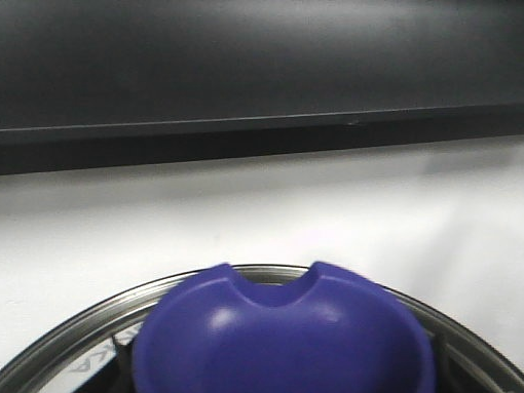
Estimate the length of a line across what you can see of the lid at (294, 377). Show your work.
Actual span ≈ 6.1 cm
Edges: (134, 381), (435, 374)
Span in pixels = √((435 - 134)² + (381 - 374)²) = 301 px
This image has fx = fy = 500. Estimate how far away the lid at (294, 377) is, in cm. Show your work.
Depth = focal length × actual span / span in pixels = 500 × 6.1 / 301 = 10.1 cm
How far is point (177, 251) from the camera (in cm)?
34.2
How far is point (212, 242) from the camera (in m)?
0.348
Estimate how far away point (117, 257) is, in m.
0.329
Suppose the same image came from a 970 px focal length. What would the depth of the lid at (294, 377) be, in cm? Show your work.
Depth = focal length × actual span / span in pixels = 970 × 6.1 / 301 = 19.7 cm
